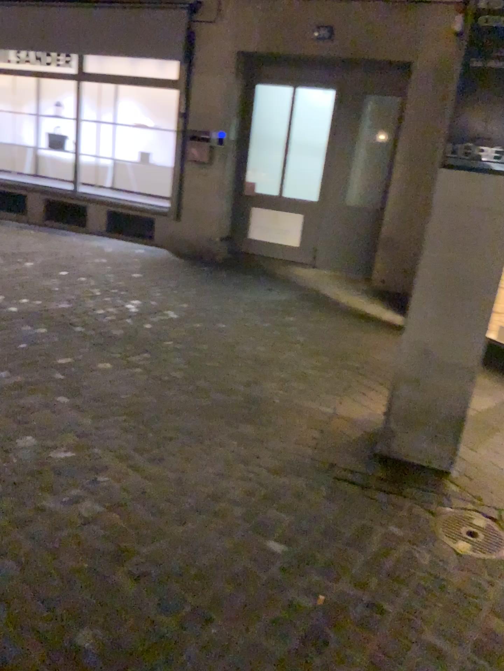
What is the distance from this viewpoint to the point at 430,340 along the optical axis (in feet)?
8.32

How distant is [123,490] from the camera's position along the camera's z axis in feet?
7.54

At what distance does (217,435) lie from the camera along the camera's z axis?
2801 mm

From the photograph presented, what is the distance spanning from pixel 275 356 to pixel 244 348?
0.26 m

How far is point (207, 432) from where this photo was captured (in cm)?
282

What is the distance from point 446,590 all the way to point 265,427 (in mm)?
1228

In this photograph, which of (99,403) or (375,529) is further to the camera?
(99,403)

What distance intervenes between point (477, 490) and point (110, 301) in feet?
11.2

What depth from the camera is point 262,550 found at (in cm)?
201

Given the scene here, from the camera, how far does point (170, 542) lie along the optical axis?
2018 millimetres

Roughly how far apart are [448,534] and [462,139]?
1596 mm

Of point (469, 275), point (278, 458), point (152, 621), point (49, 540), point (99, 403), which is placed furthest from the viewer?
point (99, 403)

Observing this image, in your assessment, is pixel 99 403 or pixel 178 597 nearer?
pixel 178 597

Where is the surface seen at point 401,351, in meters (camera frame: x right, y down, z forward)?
(0.69, 0.11, 2.59)

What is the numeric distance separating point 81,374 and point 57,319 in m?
1.08

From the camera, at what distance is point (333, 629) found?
1707 millimetres

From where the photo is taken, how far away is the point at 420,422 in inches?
104

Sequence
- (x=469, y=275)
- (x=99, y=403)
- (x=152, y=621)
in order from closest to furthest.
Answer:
(x=152, y=621)
(x=469, y=275)
(x=99, y=403)

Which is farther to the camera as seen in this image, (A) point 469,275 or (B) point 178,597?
(A) point 469,275

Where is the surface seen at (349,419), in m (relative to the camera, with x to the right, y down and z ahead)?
(0.54, 0.50, 3.09)

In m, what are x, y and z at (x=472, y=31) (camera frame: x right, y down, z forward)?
(0.88, -1.18, 2.22)

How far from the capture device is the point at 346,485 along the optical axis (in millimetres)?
2459

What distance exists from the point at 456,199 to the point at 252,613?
5.82ft
